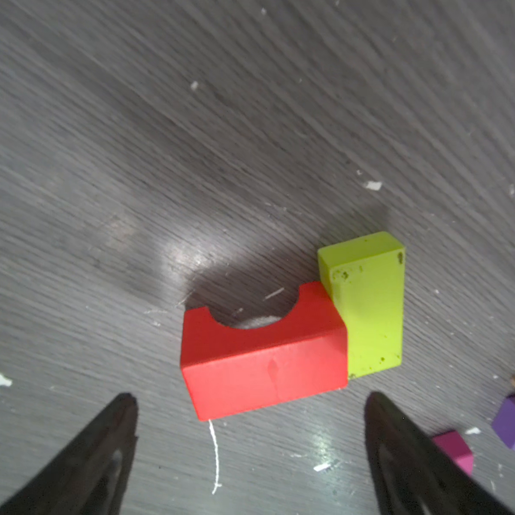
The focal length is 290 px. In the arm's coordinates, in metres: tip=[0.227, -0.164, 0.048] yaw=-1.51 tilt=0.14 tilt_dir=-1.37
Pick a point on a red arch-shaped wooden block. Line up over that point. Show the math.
Red arch-shaped wooden block: pixel (263, 361)
Going straight down, the gripper lands at: (237, 385)
Gap right in the image ≈ 0.010 m
Gap up in the image ≈ 0.009 m
Image right, in the arm's axes = (cos(yaw), sin(yaw)) = (cos(-1.51), sin(-1.51)) = (0.061, -0.998)
Image up, in the arm's axes = (-sin(yaw), cos(yaw)) = (0.998, 0.061)
Move = gap right × image right + gap up × image up = 0.010 × (0.061, -0.998) + 0.009 × (0.998, 0.061) = (0.010, -0.009) m
Goal = tip + move = (0.227, -0.164) + (0.010, -0.009) = (0.237, -0.173) m
Distance to move = √(0.010² + (-0.009)²) = 0.013 m
Lined up already (within 0.02 m)? 0.013 < 0.02, so yes
